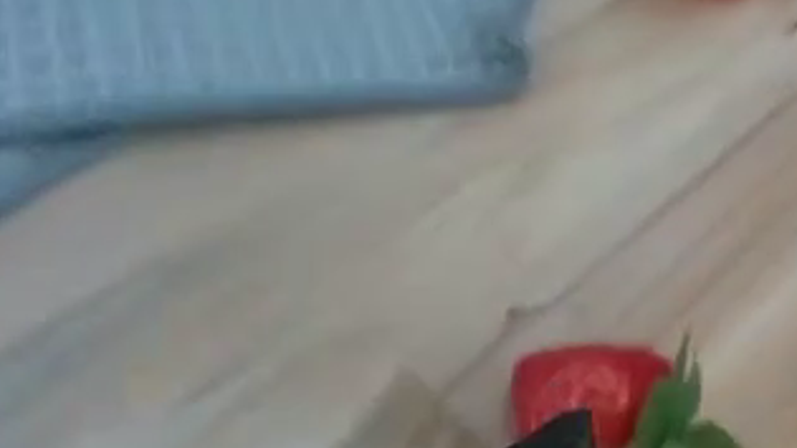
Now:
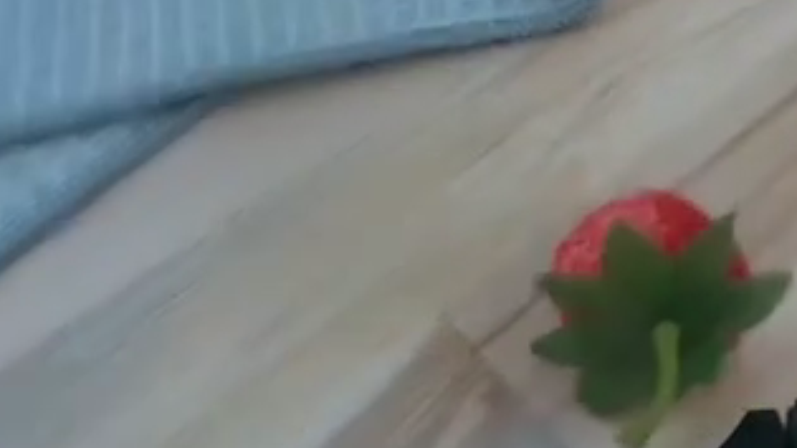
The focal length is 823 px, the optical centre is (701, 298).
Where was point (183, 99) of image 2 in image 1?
[94, 131]
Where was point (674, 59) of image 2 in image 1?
[595, 138]
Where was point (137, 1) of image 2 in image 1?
[27, 17]
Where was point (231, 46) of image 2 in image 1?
[152, 81]
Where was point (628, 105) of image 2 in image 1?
[559, 176]
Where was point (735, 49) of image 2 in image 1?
[647, 134]
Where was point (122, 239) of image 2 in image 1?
[28, 276]
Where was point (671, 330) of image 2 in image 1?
moved
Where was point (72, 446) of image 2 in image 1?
out of view
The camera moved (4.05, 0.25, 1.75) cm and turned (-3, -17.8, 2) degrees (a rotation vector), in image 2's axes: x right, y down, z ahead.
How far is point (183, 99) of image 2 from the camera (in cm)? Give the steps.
Same point in image 1: (94, 131)
Lens distortion: too large to triangulate
Depth ≈ 16.6 cm
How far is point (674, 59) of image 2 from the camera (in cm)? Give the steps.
Same point in image 1: (595, 138)
Lens distortion: small
Without the rotation = (595, 138) rotated by (3, 17.8, -2) degrees = (847, 90)
Disparity in x = 847 - 674 = 173 px
Pixels from centre = 847 - 701 = 146 px
Depth = (focal length × move right - pixels from centre × move ahead) / disparity = (823 × 4.05 - 146 × 1.75) / 173 = (3333.15 - 255.5) / 173 = 3077.65 / 173 = 17.8 cm
